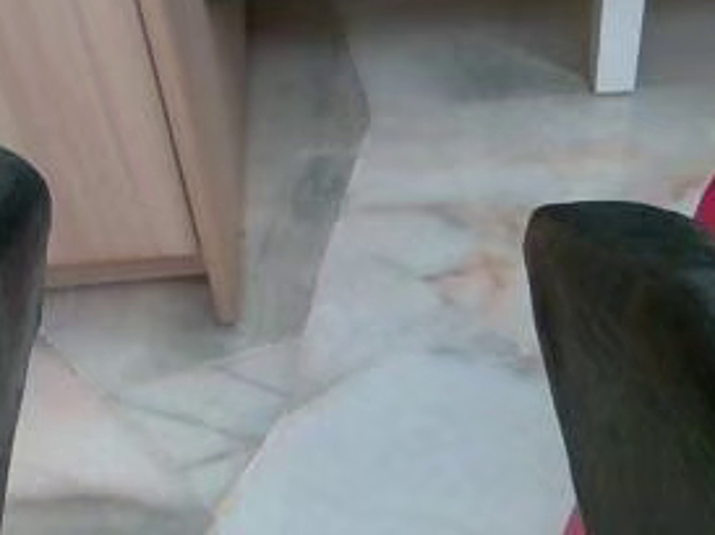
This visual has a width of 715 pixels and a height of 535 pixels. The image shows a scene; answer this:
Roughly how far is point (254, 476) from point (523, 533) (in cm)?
19.2

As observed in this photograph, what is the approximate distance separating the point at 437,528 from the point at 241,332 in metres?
0.231

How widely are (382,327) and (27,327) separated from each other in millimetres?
783

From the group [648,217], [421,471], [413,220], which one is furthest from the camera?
[413,220]

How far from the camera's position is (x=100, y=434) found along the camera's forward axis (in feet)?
2.691

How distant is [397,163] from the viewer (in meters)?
1.017

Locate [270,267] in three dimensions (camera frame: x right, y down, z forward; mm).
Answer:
(-78, -1, 932)

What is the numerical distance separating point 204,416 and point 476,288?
24.8cm

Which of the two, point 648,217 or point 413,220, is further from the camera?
point 413,220

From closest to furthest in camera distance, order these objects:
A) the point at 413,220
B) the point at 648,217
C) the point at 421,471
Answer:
the point at 648,217
the point at 421,471
the point at 413,220

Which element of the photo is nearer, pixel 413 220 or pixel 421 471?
pixel 421 471

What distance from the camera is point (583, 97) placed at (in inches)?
41.81

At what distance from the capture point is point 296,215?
978 millimetres

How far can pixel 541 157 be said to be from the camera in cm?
100.7

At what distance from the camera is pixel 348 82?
1114 millimetres

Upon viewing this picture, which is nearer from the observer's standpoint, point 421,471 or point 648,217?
point 648,217

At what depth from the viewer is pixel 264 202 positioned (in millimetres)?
992

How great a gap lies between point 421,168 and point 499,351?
0.225 m

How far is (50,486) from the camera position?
79.2 cm

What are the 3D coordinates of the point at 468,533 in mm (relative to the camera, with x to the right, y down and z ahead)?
(73, 179, 757)

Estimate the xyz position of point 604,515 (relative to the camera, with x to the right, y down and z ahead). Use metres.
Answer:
(0.020, 0.021, 0.095)

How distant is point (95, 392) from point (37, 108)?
25.3cm

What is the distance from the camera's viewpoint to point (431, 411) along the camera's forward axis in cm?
82.3
